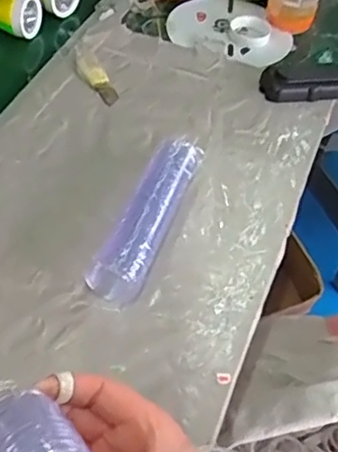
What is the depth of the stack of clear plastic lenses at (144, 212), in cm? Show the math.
Edge pixels: (193, 143), (104, 300)
Actual span ≈ 16.8 cm
Span in pixels = sqrt((193 - 104)^2 + (300 - 143)^2) = 180 px
Focal length ≈ 610 px
Depth = focal length * actual span / span in pixels = 610 * 16.8 / 180 = 56.9 cm
